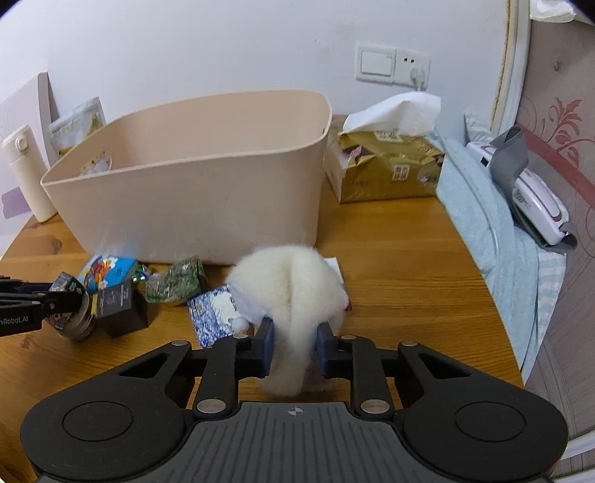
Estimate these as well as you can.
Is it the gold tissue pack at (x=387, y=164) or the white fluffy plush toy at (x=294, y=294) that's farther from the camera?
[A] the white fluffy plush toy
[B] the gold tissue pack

[B] the gold tissue pack

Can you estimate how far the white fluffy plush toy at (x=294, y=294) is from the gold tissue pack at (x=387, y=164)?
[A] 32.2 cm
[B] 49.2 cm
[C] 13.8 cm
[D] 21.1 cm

[D] 21.1 cm

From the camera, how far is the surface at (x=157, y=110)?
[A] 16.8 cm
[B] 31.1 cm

[B] 31.1 cm

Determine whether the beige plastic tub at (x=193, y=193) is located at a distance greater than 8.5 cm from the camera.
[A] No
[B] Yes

[B] Yes

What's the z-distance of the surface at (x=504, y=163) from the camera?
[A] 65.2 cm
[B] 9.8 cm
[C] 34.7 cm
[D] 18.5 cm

[C] 34.7 cm

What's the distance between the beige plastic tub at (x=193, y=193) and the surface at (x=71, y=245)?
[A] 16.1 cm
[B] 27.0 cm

[B] 27.0 cm

